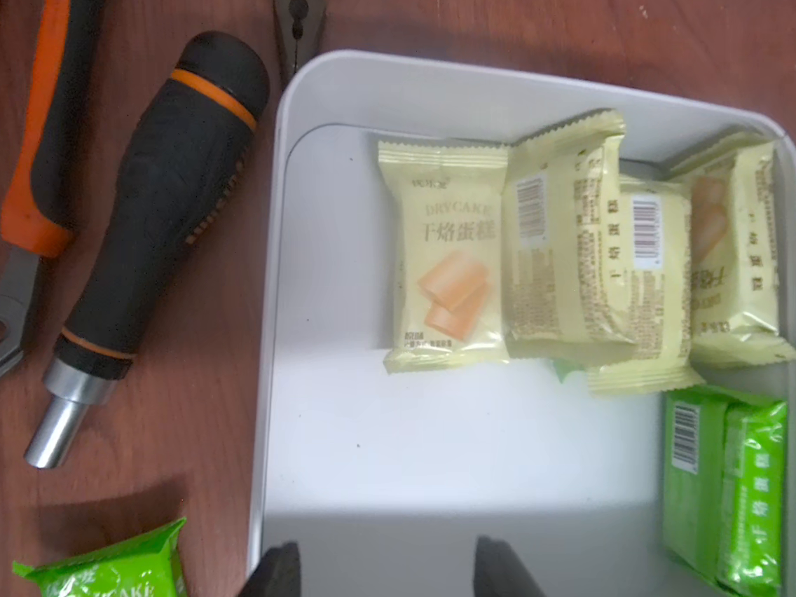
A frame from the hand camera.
Question: Which way would you flick the pale yellow packet seen at x=445, y=182, left or right from the camera's view, to widen its gap to the green packet seen at x=114, y=593?
Answer: Right

Question: For someone behind the camera facing the same way, is the green packet seen at x=114, y=593 on their left-hand side?
Answer: Yes

Question: Sweeping your gaze down the frame from its upper edge, which would you notice first, the pale yellow packet seen at x=445, y=182 or the green packet seen at x=114, y=593?
Answer: The pale yellow packet

